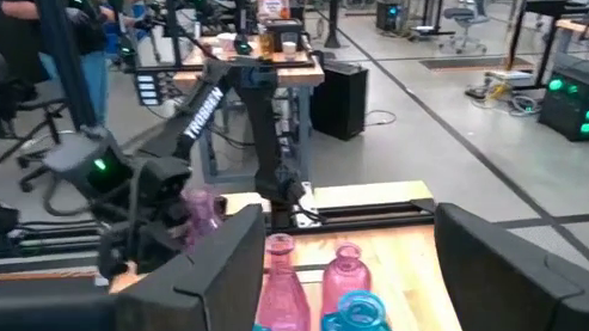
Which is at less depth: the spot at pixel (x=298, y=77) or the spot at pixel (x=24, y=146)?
The spot at pixel (x=298, y=77)
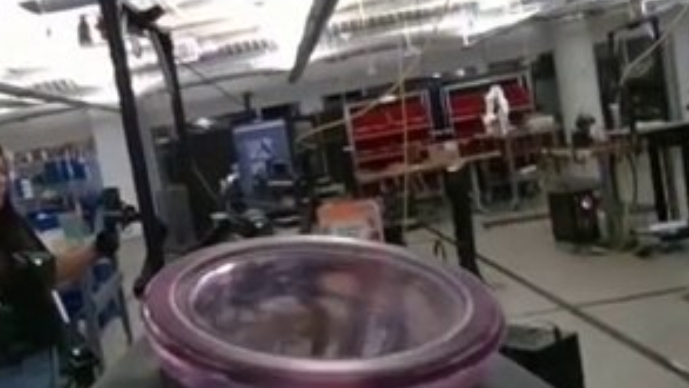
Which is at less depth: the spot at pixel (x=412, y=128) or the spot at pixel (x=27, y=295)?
The spot at pixel (x=27, y=295)
